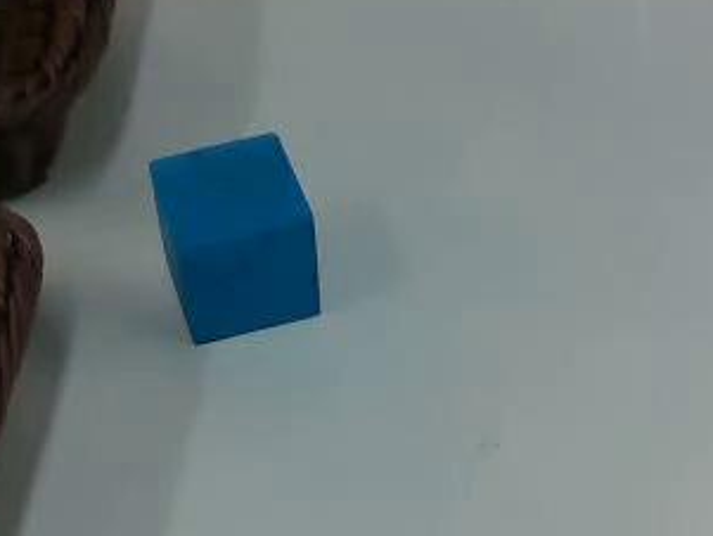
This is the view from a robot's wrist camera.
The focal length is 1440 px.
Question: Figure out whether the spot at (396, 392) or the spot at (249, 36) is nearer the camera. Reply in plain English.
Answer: Looking at the spot at (249, 36) and the spot at (396, 392), the camera sits closer to the spot at (396, 392).

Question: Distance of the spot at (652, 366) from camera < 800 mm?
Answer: Yes.

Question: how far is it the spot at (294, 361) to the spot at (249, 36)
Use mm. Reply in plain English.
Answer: The distance from the spot at (294, 361) to the spot at (249, 36) is 196 mm.

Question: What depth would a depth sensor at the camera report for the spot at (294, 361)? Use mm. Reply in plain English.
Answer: From the lens, the spot at (294, 361) is about 517 mm away.

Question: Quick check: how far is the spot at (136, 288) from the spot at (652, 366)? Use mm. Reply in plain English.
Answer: A straight line from the spot at (136, 288) to the spot at (652, 366) would be 193 mm long.

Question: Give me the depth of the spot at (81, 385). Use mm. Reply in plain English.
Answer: From the lens, the spot at (81, 385) is about 512 mm away.

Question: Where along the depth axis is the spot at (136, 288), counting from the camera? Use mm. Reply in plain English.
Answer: The spot at (136, 288) lies at roughly 546 mm from the camera.

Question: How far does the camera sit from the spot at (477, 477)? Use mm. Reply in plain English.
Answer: The camera is separated from the spot at (477, 477) by 476 mm.

